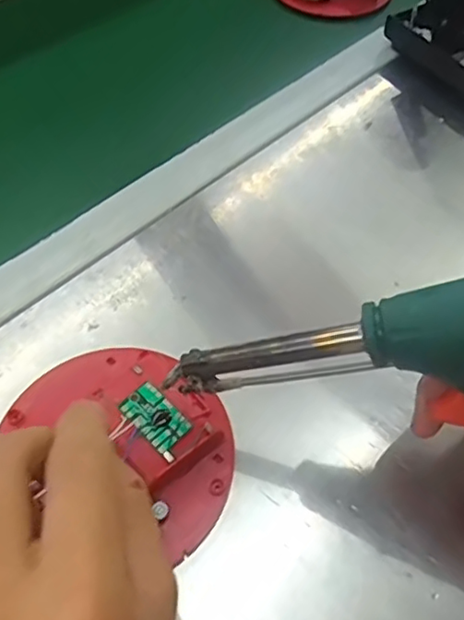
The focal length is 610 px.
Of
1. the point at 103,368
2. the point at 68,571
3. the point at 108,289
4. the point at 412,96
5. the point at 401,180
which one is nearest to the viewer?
the point at 68,571

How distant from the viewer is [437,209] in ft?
1.424

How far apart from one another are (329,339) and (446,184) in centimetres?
24.4

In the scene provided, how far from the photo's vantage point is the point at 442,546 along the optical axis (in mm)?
417

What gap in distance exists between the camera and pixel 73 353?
0.357 meters

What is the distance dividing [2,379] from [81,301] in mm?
66

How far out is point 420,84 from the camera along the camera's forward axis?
0.531 metres

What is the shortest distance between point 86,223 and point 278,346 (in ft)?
0.710

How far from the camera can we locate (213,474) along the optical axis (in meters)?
0.313

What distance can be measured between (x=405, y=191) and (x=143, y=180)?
7.60 inches

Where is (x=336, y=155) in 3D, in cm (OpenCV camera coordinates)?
(8.1, -12.0, 46.4)

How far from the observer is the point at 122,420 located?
12.21 inches

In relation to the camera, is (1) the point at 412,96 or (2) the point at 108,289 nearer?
(2) the point at 108,289

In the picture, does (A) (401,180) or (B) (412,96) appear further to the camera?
(B) (412,96)

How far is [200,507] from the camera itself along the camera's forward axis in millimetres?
304

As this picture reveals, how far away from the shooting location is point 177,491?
308 millimetres

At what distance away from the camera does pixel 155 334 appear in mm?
363

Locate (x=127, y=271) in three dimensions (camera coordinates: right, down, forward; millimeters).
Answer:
(-68, -25, 395)

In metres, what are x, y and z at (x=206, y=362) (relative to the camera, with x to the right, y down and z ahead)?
(-0.011, 0.023, 0.272)

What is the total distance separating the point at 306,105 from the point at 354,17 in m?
0.139

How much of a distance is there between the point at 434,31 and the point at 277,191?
238mm

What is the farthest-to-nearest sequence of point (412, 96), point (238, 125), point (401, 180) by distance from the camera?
point (412, 96) → point (238, 125) → point (401, 180)

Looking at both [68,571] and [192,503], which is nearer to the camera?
[68,571]
